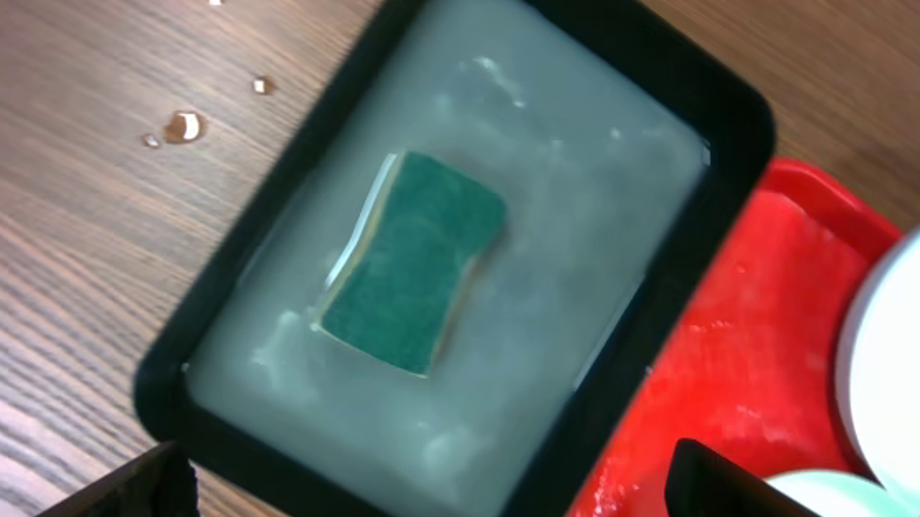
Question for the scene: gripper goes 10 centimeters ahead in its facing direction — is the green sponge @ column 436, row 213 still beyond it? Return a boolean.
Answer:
True
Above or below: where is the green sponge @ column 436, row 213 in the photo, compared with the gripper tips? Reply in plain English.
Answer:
The green sponge @ column 436, row 213 appears above the gripper tips in the photo.
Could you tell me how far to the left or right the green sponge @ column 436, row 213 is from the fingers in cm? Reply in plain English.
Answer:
The left-right offset of the green sponge @ column 436, row 213 with respect to the end effector is 0.3 centimeters to the right.
